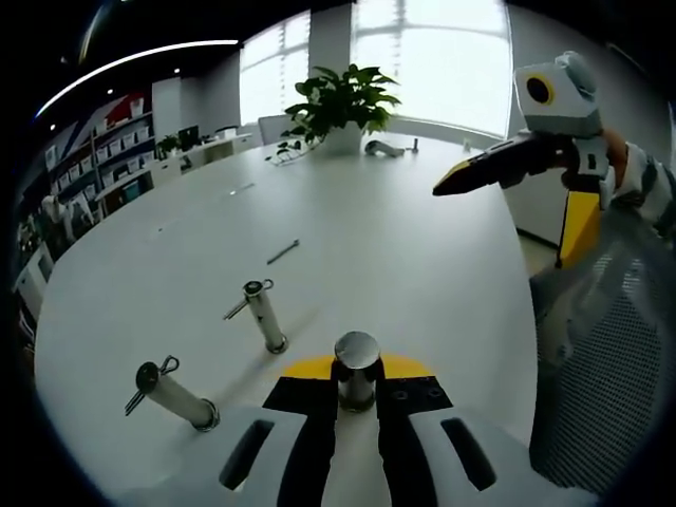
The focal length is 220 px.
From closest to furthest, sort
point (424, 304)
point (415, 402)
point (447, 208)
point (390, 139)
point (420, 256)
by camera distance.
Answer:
1. point (415, 402)
2. point (424, 304)
3. point (420, 256)
4. point (447, 208)
5. point (390, 139)

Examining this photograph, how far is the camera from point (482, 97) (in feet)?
4.837

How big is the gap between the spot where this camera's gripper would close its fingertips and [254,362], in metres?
0.088

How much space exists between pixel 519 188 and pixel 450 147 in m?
1.115

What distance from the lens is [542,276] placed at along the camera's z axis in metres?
0.202

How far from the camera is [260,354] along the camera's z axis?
15.3 cm

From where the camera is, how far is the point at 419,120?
1907 millimetres

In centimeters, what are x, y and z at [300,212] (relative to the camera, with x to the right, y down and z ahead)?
(-8.4, -7.3, 35.0)

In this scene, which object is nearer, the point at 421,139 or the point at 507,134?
the point at 421,139

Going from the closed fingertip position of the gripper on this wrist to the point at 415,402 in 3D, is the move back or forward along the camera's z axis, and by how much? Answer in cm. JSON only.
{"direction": "back", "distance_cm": 5.1}

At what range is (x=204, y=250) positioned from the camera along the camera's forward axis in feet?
0.864

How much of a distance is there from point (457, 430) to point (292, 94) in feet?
11.919

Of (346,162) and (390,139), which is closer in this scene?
(346,162)

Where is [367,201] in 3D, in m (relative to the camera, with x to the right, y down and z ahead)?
(0.027, -0.102, 0.394)

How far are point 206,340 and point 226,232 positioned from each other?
19.4cm

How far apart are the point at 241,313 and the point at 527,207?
248.6 cm

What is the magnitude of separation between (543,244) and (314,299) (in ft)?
8.339

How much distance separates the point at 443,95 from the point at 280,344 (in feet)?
8.139

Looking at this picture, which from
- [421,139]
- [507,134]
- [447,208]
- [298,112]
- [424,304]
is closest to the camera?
[424,304]

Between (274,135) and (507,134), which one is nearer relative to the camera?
(274,135)

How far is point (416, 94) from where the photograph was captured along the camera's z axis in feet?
5.905

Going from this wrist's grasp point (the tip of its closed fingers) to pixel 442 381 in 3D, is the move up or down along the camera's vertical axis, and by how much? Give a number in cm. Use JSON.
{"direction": "down", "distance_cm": 3.3}

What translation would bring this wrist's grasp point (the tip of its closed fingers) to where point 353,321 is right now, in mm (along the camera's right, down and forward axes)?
(-3, -5, 68)

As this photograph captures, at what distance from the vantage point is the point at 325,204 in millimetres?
378

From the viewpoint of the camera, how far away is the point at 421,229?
12.29 inches

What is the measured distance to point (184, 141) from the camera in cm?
232.5

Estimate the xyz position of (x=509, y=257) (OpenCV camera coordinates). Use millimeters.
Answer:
(225, -1, 262)
